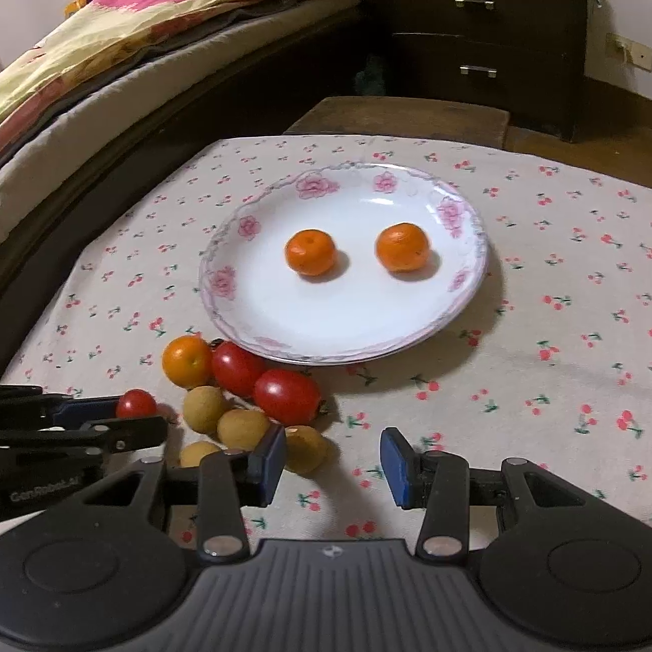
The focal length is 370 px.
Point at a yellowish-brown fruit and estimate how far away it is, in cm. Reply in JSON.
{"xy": [307, 447], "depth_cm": 17.5}
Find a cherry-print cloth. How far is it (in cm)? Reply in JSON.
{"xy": [586, 360], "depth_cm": 18.4}
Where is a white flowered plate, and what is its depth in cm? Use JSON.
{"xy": [357, 313], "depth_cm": 22.8}
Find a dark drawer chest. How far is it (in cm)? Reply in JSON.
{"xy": [513, 55], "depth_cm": 62.4}
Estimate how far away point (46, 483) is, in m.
0.11
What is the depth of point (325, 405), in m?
0.20
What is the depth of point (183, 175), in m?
0.40
